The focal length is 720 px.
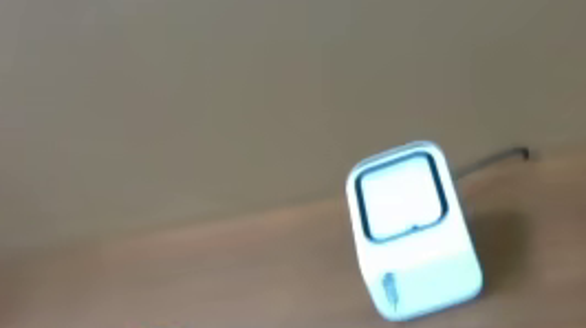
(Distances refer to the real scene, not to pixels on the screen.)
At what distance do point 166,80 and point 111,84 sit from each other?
0.221ft

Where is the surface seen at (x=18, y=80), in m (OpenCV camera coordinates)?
(-0.297, -0.093, 0.837)

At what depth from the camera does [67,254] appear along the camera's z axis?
953mm

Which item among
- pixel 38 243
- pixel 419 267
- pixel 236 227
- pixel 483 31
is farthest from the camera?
pixel 38 243

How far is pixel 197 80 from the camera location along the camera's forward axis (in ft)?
2.50

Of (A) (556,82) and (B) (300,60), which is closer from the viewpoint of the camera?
(A) (556,82)

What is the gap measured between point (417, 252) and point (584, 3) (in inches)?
10.28

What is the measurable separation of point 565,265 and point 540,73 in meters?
0.19

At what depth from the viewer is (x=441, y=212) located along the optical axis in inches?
22.04

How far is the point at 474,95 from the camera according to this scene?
67.0cm

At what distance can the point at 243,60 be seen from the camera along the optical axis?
2.397 ft

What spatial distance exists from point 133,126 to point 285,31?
0.23 meters

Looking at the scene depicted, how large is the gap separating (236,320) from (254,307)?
0.02 meters

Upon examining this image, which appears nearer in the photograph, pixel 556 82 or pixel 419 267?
pixel 419 267

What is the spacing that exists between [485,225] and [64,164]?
0.52m

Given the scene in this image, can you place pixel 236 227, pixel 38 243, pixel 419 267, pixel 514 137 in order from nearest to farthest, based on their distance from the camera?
1. pixel 419 267
2. pixel 514 137
3. pixel 236 227
4. pixel 38 243

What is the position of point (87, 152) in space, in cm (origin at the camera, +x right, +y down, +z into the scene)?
(-23.4, -1.3, 87.2)

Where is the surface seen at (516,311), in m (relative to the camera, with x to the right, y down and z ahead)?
(0.170, 0.112, 0.526)

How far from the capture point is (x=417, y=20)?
0.65 m

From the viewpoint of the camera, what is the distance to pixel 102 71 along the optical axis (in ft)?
2.61

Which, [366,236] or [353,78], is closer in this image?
[366,236]

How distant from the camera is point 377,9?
65.2cm

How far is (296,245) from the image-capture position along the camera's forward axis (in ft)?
2.42
